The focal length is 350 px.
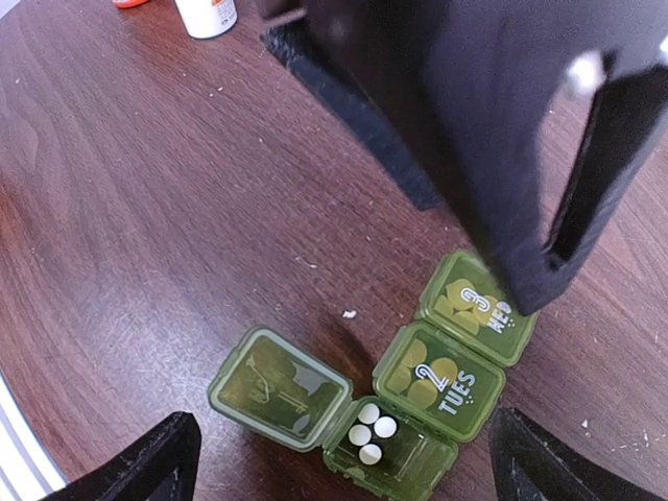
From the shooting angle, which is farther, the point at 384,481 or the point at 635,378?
the point at 635,378

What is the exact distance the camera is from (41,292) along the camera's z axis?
0.133 meters

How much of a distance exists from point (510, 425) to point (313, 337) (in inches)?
3.06

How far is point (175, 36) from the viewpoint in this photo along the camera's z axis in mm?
183

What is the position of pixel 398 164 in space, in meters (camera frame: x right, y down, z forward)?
(0.018, -0.025, 0.104)

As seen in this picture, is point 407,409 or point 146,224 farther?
point 146,224

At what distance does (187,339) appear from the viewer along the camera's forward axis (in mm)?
131

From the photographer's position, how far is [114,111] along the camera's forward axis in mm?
165

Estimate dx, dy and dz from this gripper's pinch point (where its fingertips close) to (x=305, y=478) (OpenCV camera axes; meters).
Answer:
(-0.014, 0.033, 0.023)

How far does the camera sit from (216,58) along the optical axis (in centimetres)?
17.5

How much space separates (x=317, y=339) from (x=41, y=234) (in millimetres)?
157

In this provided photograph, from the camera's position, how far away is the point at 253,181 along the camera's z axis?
5.96 inches

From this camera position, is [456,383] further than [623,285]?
No

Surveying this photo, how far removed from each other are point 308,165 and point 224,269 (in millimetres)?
58

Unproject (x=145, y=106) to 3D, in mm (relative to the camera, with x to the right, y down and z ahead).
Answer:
(-107, -78, 165)

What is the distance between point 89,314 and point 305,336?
10.1cm

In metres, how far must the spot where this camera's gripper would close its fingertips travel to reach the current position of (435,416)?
0.031

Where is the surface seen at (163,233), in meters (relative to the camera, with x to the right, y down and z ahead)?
(-0.078, -0.007, 0.144)

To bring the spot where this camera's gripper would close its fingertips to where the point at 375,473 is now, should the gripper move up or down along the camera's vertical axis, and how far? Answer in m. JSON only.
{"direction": "down", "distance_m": 0.026}

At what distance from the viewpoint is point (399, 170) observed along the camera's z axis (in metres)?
0.107

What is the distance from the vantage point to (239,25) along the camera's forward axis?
0.185 metres

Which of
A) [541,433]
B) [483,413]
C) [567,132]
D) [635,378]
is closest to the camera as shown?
[541,433]

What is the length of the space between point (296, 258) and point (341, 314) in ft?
0.094

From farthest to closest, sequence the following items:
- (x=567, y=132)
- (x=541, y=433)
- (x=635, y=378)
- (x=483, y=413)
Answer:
(x=567, y=132)
(x=635, y=378)
(x=483, y=413)
(x=541, y=433)

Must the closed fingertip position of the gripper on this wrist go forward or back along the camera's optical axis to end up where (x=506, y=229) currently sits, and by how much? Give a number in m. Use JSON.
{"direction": "back", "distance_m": 0.047}

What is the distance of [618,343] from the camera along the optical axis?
5.16 inches

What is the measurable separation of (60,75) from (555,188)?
324mm
